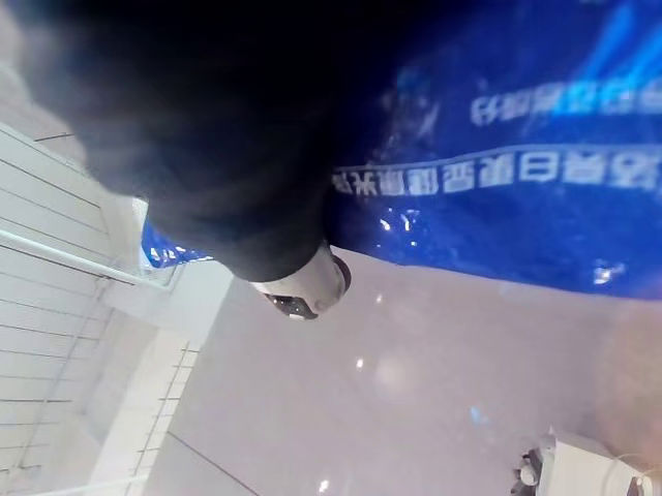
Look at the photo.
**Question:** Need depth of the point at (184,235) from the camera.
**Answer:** Estimated at 0.080 meters.

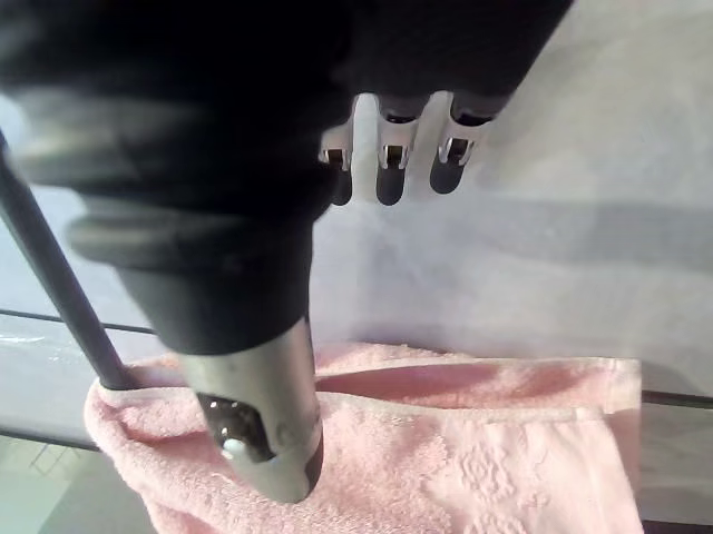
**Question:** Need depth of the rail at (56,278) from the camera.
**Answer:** Estimated at 0.169 meters.

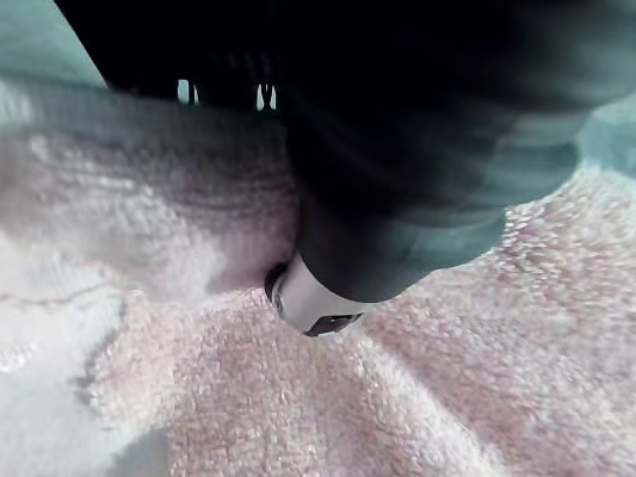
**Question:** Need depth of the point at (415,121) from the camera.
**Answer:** Estimated at 0.065 meters.

